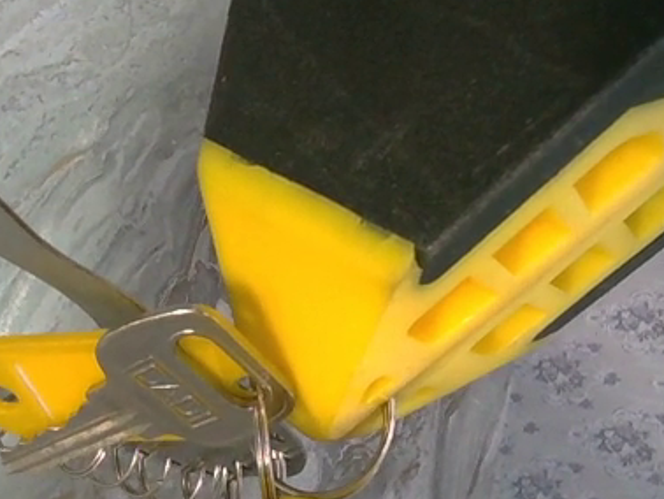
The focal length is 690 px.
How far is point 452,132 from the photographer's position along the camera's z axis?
2.68 inches

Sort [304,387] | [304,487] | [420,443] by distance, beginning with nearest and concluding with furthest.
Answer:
[304,387], [304,487], [420,443]

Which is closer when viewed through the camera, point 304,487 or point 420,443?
point 304,487

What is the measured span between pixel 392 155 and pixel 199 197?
255 millimetres

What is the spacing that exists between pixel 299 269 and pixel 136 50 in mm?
236

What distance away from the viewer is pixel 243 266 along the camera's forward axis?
8.6cm

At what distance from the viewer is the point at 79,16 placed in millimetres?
260

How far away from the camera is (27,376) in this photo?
0.334 ft

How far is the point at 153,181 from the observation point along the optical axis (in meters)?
0.29

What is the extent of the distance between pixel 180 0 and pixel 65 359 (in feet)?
0.80

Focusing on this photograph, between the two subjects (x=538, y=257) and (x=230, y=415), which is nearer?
(x=538, y=257)

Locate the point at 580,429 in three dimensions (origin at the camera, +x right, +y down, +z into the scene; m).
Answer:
(0.229, 0.167, 0.652)

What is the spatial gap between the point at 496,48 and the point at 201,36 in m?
0.27

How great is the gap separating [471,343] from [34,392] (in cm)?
6.7

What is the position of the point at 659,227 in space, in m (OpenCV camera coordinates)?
(0.045, -0.003, 0.099)

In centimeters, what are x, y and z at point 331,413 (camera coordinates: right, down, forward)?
(0.0, 2.1, 8.8)

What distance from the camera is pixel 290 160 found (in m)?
0.08

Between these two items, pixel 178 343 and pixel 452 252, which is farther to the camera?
pixel 178 343

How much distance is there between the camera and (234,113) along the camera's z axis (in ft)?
0.27

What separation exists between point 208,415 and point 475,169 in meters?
0.06

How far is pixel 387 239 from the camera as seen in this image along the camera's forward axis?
2.72 inches

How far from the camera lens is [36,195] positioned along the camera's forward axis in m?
0.24

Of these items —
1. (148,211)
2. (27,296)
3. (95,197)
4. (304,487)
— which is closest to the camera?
(27,296)
